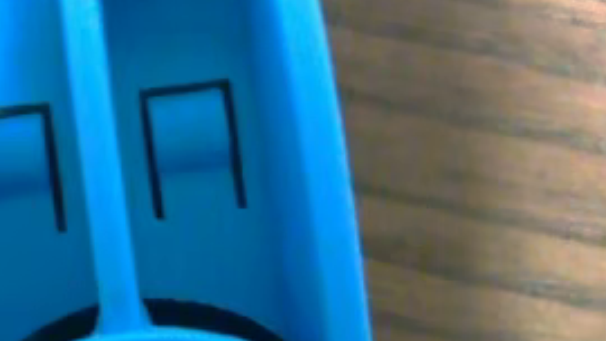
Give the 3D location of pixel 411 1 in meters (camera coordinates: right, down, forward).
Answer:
(0.015, -0.024, 0.109)

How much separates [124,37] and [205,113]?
0.013 m

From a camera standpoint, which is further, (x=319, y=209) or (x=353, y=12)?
(x=353, y=12)

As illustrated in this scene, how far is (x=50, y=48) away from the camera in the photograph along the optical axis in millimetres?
80

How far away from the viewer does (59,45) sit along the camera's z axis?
0.262ft

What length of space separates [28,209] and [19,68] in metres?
0.016

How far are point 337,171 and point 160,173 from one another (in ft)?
0.065

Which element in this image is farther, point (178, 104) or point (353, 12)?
point (353, 12)

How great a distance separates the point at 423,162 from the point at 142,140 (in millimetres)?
43

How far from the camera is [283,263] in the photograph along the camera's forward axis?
8.6 centimetres

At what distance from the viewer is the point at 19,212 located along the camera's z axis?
78mm

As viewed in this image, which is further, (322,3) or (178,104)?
(322,3)

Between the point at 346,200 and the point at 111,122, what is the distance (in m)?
0.027

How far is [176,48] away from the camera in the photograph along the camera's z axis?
8.4 cm

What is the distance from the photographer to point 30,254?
7.8cm

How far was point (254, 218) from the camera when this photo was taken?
8.6cm

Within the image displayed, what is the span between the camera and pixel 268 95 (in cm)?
8.5

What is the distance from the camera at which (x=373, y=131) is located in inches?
4.20

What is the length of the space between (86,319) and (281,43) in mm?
37

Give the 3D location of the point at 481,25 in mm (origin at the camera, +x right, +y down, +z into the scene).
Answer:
(24, -20, 111)

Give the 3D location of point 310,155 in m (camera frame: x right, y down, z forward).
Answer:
(0.000, -0.002, 0.080)
